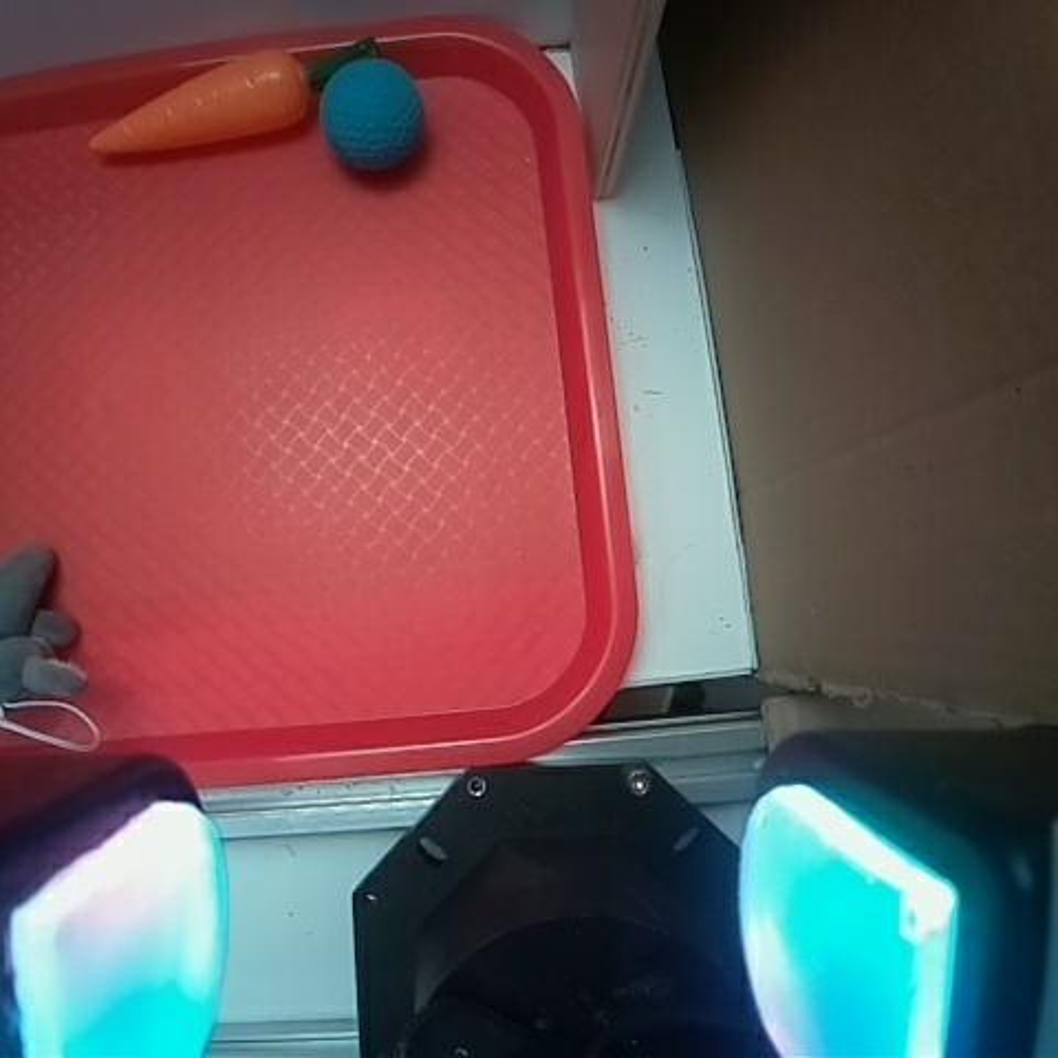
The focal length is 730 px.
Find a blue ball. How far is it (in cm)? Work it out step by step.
Location: (373, 113)
Edges: (362, 58), (381, 171)
Apparent size = sqrt((381 - 362)^2 + (171 - 58)^2) = 115 px
True size: about 4.3 cm
Depth = focal length * true size / apparent size = 730 * 4.3 / 115 = 27.3 cm
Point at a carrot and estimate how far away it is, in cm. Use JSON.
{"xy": [203, 104], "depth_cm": 28.8}
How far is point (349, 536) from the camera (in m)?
0.294
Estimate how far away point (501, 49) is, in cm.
29.4
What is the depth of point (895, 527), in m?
0.187
